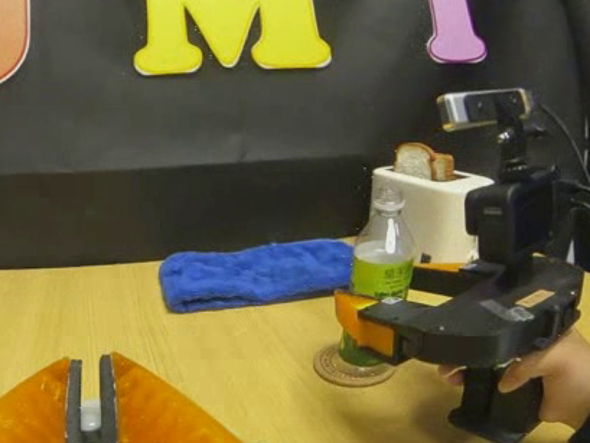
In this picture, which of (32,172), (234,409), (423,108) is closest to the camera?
(234,409)

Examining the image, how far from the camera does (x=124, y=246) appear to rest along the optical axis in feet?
2.309

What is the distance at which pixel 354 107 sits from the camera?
0.788 metres

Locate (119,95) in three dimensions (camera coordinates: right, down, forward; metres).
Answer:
(-0.263, -0.222, 0.647)

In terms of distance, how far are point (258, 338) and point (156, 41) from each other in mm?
521

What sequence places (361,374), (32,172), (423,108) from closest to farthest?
1. (361,374)
2. (32,172)
3. (423,108)

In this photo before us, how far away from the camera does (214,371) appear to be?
0.450 m

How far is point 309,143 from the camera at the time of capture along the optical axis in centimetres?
76.9

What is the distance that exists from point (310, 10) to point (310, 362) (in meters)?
0.621

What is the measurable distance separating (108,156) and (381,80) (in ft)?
1.651

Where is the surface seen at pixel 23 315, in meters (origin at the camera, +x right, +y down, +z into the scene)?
(-0.333, 0.147, 0.505)

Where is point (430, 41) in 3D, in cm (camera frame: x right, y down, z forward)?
(29.7, -36.1, 81.2)

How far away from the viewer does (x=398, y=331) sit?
0.987ft

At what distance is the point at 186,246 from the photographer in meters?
0.743

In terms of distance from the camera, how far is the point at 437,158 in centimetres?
68.3

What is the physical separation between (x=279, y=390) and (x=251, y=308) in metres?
0.188

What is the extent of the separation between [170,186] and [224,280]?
205 mm

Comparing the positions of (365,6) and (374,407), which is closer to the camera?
(374,407)

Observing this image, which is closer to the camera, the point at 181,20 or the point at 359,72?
the point at 181,20

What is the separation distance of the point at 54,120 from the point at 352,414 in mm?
612

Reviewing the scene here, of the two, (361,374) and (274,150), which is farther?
(274,150)

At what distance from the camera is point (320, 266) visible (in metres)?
0.661

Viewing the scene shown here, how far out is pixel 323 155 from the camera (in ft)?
2.564
